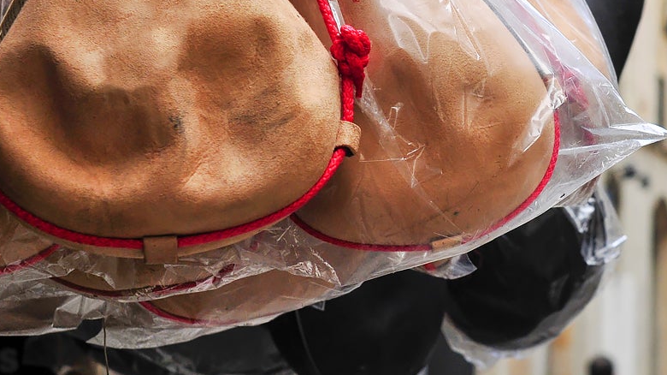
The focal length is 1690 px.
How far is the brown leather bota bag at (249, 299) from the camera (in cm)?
187.4
